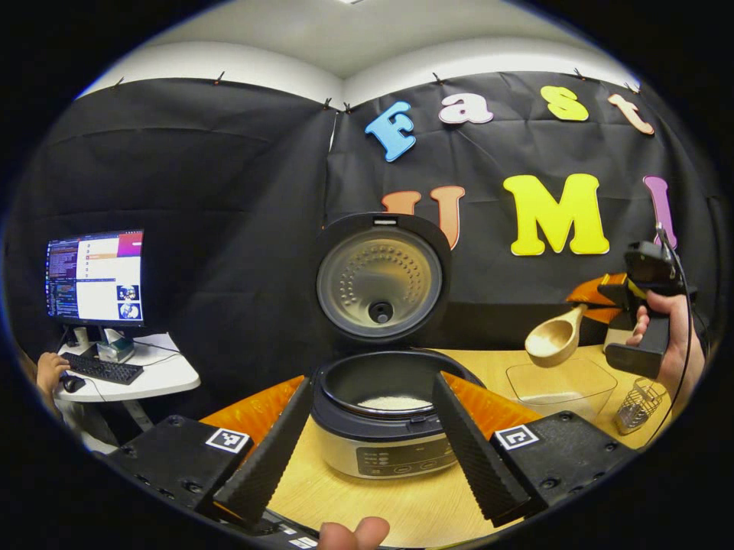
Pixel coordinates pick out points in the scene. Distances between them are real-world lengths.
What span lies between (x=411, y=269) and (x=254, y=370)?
0.81m

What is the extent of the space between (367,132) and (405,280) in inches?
37.71

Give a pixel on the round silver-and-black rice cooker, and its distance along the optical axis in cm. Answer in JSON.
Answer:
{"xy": [388, 428], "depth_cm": 17.8}

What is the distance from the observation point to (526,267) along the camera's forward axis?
59.9 cm

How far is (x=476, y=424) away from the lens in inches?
2.98

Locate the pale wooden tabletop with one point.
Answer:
(377, 508)

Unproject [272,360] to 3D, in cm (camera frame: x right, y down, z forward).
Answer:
(-37.6, 38.1, 85.7)

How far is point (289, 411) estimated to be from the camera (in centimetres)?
9.6

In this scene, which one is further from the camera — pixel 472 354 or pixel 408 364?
pixel 472 354

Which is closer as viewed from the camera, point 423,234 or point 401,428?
point 401,428

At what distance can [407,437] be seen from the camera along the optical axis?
6.37 inches

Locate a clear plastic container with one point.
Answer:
[560,386]

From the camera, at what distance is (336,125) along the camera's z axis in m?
1.03

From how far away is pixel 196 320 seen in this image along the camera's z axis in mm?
680

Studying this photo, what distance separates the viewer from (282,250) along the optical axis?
894mm

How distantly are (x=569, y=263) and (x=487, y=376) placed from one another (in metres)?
0.43

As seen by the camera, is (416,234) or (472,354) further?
(472,354)

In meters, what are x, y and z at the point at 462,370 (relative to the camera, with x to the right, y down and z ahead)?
(0.122, 0.140, 0.272)

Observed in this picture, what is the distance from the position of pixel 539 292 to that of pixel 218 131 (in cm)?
127.0

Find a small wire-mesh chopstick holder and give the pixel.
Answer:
(636,405)

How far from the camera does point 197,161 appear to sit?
2.019 ft
